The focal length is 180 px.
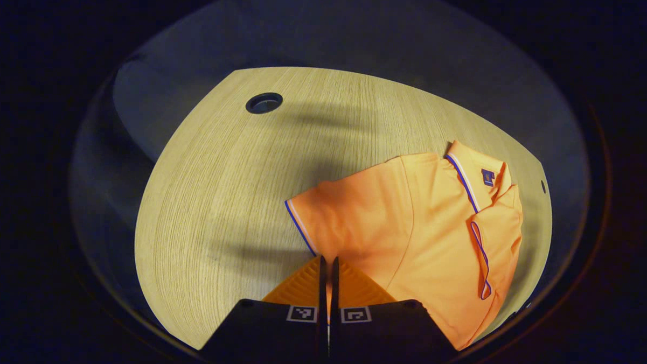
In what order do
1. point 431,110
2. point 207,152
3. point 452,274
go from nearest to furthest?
point 452,274
point 207,152
point 431,110

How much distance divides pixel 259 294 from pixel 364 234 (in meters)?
0.12

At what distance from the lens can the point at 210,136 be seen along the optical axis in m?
0.20

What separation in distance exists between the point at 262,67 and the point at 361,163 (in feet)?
1.12

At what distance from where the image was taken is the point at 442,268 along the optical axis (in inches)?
5.17

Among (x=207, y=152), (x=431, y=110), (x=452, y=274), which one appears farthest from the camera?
(x=431, y=110)

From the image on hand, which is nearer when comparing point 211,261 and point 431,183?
point 211,261

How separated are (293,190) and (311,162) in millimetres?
39

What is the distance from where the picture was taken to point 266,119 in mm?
207

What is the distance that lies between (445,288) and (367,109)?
281 mm

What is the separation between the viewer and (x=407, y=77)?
259mm

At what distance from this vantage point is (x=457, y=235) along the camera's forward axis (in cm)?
14.7

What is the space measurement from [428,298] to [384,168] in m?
0.17

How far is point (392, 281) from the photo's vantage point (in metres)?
0.13

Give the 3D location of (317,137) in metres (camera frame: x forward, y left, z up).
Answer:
(0.195, 0.008, 0.059)

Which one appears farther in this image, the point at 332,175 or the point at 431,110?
the point at 431,110

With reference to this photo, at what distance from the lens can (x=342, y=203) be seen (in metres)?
0.17

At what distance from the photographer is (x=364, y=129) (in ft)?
0.67

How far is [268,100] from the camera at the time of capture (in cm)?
22.6

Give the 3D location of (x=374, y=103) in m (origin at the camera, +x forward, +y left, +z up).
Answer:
(0.227, -0.075, 0.136)

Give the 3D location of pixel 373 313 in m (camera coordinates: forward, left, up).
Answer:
(0.057, -0.023, -0.071)

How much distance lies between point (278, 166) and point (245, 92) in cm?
18.3

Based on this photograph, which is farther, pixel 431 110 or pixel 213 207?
pixel 431 110
